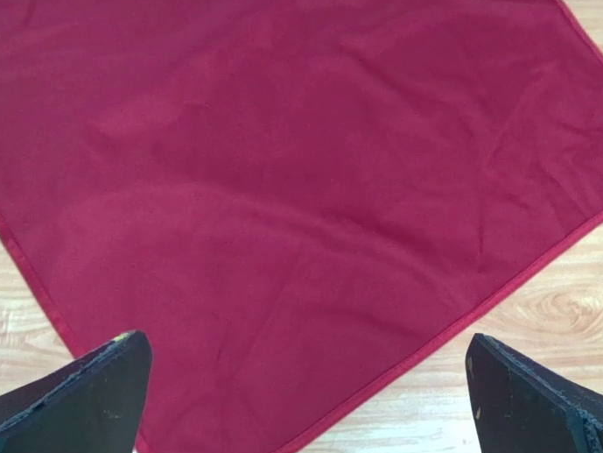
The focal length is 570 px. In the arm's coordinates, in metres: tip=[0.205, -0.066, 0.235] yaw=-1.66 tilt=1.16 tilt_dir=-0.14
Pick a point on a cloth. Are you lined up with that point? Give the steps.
Cloth: at (289, 145)
Going straight down, the gripper lands at: (273, 404)
Offset right in the image ≈ 0.008 m
Offset up in the image ≈ 0.184 m
Image right, in the arm's axes = (cos(yaw), sin(yaw)) = (cos(-1.66), sin(-1.66)) = (-0.089, -0.996)
Image up, in the arm's axes = (-sin(yaw), cos(yaw)) = (0.996, -0.089)
Move = offset right × image right + offset up × image up = 0.008 × (-0.089, -0.996) + 0.184 × (0.996, -0.089) = (0.183, -0.024) m
Goal = tip + move = (0.205, -0.066) + (0.183, -0.024) = (0.388, -0.090) m
Length of the move = √(0.183² + (-0.024)²) = 0.185 m
Lined up (within 0.02 m)? 0.185 ≥ 0.02, so no
